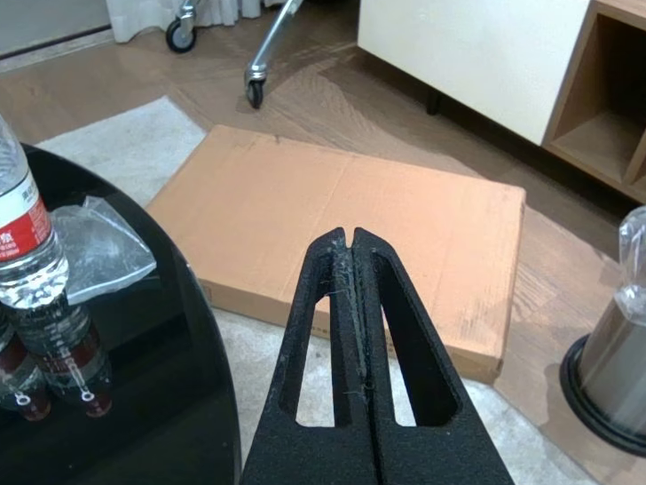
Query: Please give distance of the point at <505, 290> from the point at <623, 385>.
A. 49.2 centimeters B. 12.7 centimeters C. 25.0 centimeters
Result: C. 25.0 centimeters
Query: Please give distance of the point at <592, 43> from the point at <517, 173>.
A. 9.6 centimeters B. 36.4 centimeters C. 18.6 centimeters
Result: B. 36.4 centimeters
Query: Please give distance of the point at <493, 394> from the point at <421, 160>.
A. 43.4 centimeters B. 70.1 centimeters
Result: B. 70.1 centimeters
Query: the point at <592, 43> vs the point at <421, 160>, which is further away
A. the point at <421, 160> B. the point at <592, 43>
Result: A. the point at <421, 160>
